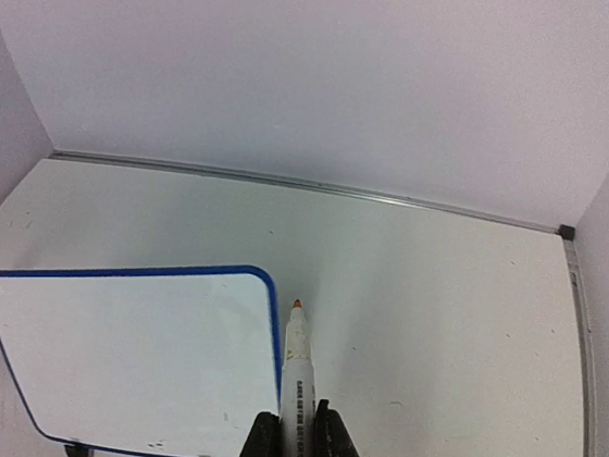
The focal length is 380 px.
Find which of the white marker located at (297, 381) and the whiteboard located at (129, 358) lies farther from the camera. the whiteboard
Find which of point (345, 393) and point (469, 215) lies farther from the camera. point (469, 215)
What distance separates point (246, 407) from the camera? In mm, please. around 302mm
How far back from the lens is point (28, 385)? In mm, please. around 301mm
